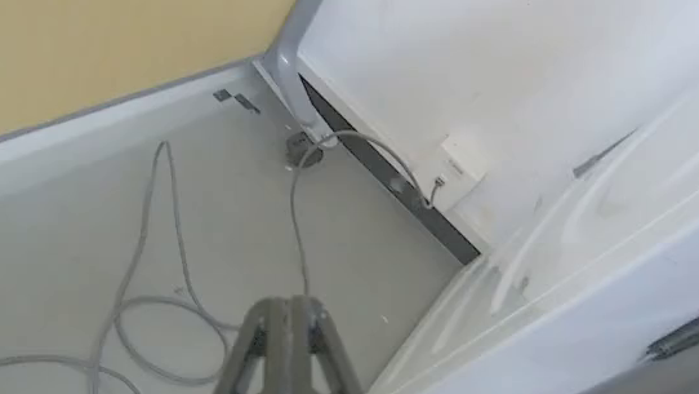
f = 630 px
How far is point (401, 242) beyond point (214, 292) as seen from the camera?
27.7 centimetres
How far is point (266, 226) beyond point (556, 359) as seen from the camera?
46.5 centimetres
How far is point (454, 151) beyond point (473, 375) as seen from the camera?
54.1 centimetres
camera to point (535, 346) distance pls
52.9 centimetres
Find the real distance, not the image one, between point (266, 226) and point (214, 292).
16.6 centimetres
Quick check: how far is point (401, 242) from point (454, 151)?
17.9 centimetres
